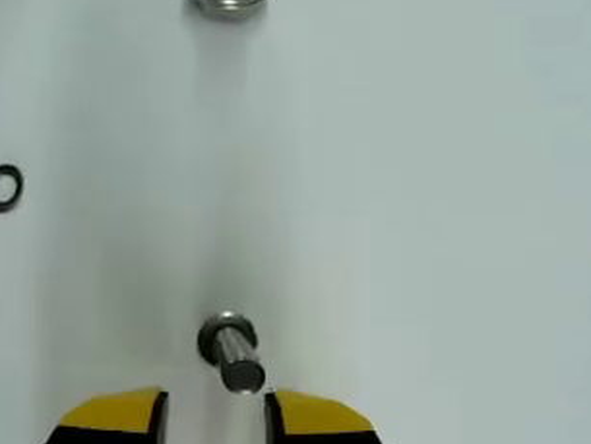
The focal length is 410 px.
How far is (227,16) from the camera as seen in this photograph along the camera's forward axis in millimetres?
157

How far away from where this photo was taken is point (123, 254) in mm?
135

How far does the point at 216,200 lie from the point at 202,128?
28 mm

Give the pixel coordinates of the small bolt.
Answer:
(233, 351)

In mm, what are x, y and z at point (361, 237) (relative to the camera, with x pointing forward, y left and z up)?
(157, -25, -6)

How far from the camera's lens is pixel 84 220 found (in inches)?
5.24

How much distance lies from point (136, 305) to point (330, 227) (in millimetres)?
76

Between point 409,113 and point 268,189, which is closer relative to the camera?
point 268,189

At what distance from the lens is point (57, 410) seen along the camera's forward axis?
120 mm

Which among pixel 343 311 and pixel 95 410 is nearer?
pixel 95 410

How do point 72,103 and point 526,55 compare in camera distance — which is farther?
point 526,55

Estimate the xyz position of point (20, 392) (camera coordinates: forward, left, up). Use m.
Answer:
(0.117, 0.098, -0.065)

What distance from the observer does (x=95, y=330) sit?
0.422 ft

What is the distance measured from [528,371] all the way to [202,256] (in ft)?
0.537

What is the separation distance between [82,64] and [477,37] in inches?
7.72

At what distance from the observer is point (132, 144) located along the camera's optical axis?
14.1cm

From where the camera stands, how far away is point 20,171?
0.424ft

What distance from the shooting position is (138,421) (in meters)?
0.080
